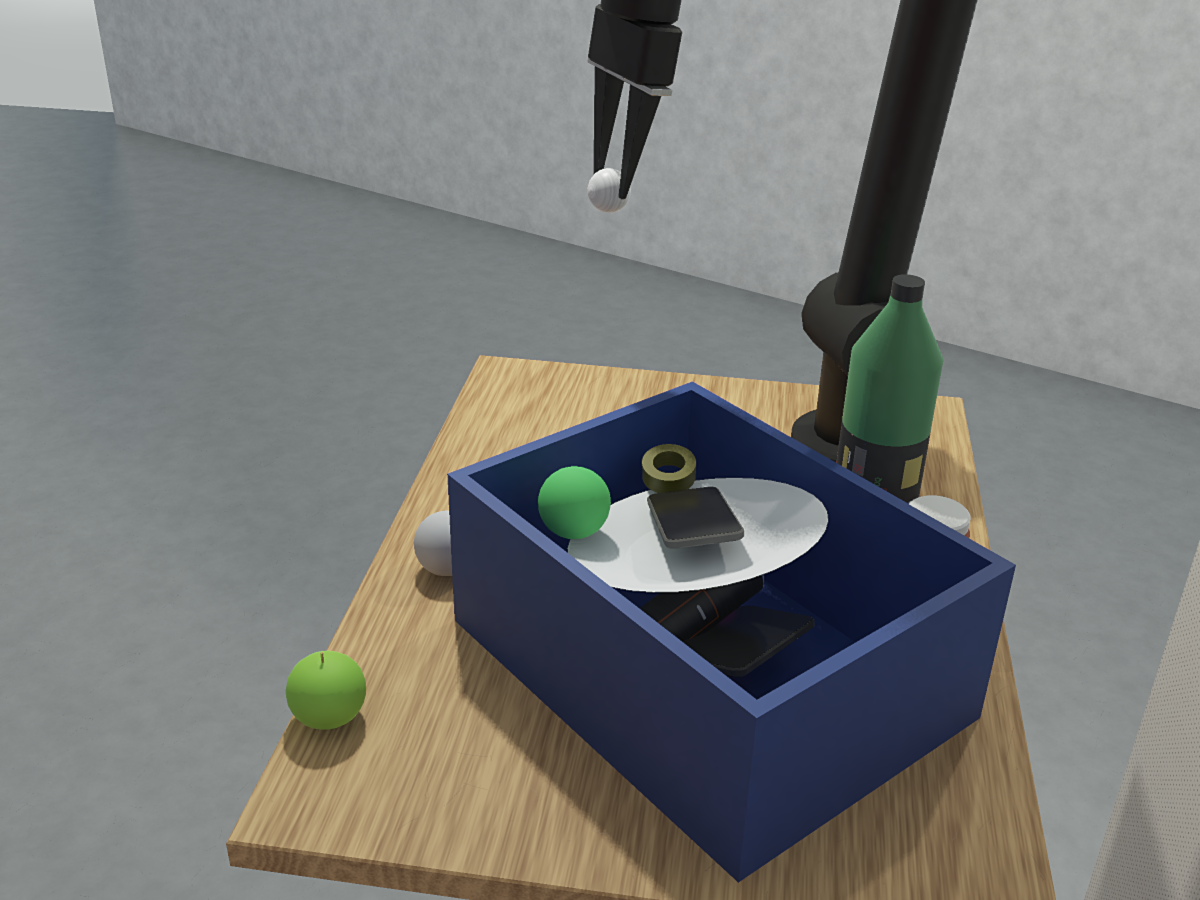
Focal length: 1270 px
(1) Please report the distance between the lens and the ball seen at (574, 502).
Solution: 1.14 m
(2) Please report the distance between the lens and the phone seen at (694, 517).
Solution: 1.15 m
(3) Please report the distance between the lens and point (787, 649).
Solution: 1.21 m
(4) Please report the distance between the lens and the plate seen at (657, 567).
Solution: 1.13 m
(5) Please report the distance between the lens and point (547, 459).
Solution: 1.21 m
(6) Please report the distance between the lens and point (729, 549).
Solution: 1.14 m
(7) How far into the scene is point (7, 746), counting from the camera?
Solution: 2.36 m
